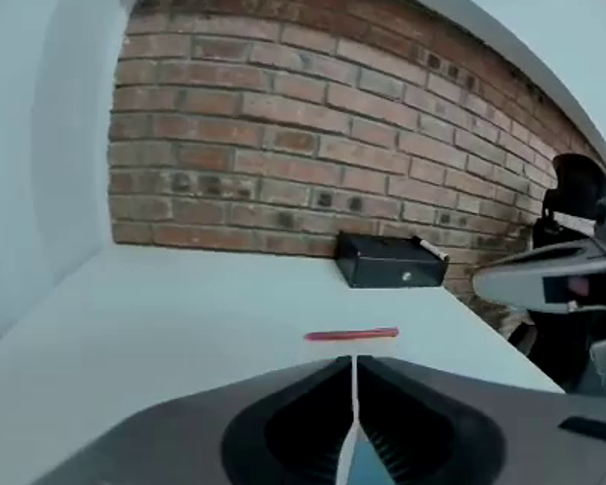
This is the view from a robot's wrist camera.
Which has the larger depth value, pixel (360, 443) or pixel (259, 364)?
pixel (259, 364)

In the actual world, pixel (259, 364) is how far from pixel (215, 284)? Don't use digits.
nineteen centimetres

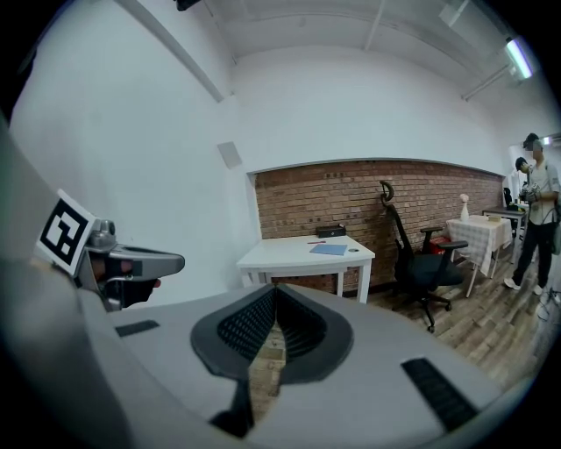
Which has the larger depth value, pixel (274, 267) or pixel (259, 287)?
pixel (274, 267)

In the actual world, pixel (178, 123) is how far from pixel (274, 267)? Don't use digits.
one hundred one centimetres

